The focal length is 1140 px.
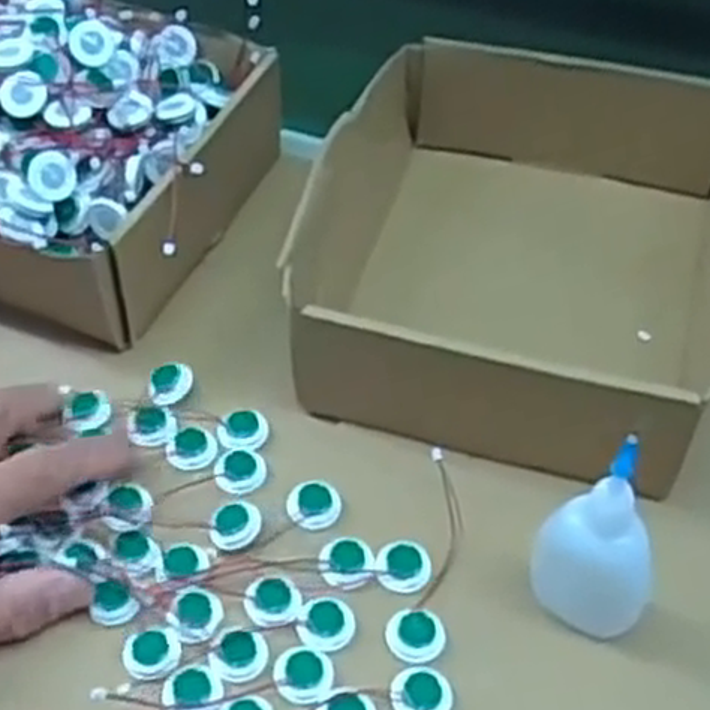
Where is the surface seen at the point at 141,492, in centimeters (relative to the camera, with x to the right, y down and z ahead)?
(-9.4, 6.1, 49.9)

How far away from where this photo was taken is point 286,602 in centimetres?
46.3

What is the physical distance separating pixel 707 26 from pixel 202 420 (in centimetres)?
62.2

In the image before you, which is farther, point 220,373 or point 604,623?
point 220,373

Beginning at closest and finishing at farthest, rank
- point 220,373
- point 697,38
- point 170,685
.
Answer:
point 170,685 < point 220,373 < point 697,38

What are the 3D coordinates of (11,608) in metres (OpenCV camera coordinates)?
(-0.137, 0.101, 0.445)

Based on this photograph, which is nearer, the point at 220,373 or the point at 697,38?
the point at 220,373

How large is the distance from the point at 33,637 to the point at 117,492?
0.073 m

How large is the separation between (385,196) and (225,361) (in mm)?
130

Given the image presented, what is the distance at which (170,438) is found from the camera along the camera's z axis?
0.519 meters

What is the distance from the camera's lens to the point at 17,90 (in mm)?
546

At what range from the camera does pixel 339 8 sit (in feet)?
3.461

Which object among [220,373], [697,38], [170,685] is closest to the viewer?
[170,685]

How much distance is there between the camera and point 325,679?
0.444 m

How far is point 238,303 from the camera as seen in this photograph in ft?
1.939

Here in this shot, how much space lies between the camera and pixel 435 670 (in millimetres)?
446

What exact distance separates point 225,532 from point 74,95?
229 millimetres

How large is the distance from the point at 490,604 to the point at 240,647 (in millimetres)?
103

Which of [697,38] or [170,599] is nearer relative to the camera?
[170,599]

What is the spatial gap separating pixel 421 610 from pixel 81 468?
0.158 metres

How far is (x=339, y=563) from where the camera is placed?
0.477 meters

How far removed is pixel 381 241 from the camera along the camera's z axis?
0.608 metres

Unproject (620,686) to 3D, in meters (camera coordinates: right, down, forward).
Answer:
(0.102, 0.128, 0.450)
